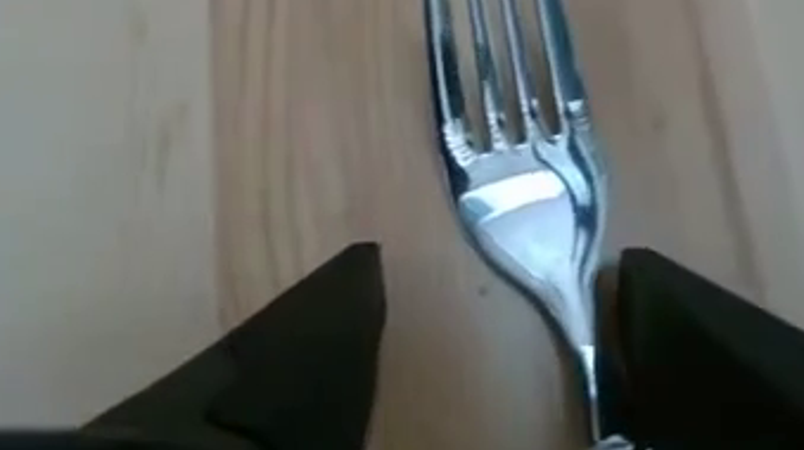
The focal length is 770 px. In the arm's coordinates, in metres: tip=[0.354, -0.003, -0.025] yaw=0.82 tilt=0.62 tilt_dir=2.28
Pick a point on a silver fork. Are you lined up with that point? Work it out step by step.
Silver fork: at (525, 207)
Spot straight below the gripper: (502, 279)
Offset right in the picture ≈ 0.002 m
Offset up in the picture ≈ 0.010 m
Picture right, in the arm's axes = (cos(yaw), sin(yaw)) = (cos(0.82), sin(0.82)) = (0.682, 0.731)
Picture up, in the arm's axes = (-sin(yaw), cos(yaw)) = (-0.731, 0.682)
Move = offset right × picture right + offset up × picture up = 0.002 × (0.682, 0.731) + 0.010 × (-0.731, 0.682) = (-0.006, 0.008) m
Target = tip + move = (0.354, -0.003) + (-0.006, 0.008) = (0.348, 0.005) m
Length of the move = √((-0.006)² + 0.008²) = 0.010 m
Lined up (within 0.02 m)? 0.010 < 0.02, so yes
